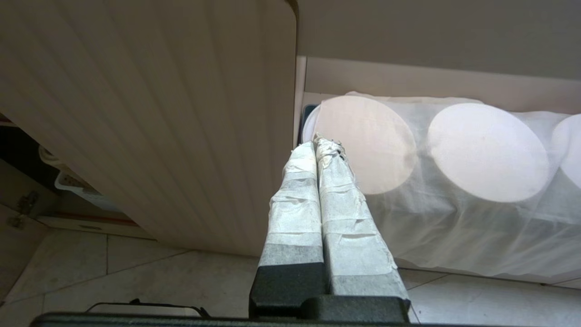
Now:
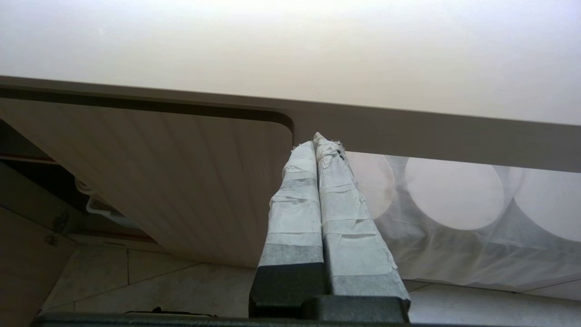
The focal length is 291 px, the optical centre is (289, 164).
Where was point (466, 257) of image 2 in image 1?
[501, 238]
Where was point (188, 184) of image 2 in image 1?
[155, 126]
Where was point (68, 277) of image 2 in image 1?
[38, 266]
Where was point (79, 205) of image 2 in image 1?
[52, 185]
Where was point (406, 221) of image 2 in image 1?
[431, 193]
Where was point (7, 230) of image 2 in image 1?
out of view
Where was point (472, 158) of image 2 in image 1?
[561, 64]
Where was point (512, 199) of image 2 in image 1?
[558, 167]
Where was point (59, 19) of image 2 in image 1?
out of view
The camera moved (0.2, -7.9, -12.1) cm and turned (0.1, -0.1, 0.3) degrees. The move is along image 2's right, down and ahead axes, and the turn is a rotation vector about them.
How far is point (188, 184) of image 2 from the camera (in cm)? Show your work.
Match in image 1: (155, 126)
Lens distortion: small
Corrected for the turn = (155, 126) rotated by (-0.1, 0.1, -0.3) degrees = (155, 127)
Disparity in y = 127 - 184 = -57 px
Pixels from centre = 127 - 164 = -37 px
Depth = (focal length · move down - pixels from centre · move ahead) / disparity = (291 · (-7.9) - (-37) · (-12.1)) / (-57) = (-2298.9 - 447.7) / (-57) = -2746.6 / (-57) = 48.2 cm
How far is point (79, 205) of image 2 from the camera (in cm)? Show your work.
Match in image 1: (52, 185)
Lens distortion: small
Corrected for the turn = (52, 185) rotated by (-0.1, 0.1, -0.3) degrees = (53, 187)
Disparity in x = 53 - 79 = -26 px
Pixels from centre = 53 - 289 = -236 px
Depth = (focal length · move right - pixels from centre · move ahead) / disparity = (291 · 0.2 - (-236) · (-12.1)) / (-26) = (58.2 - 2855.6) / (-26) = -2797.4 / (-26) = 107.6 cm
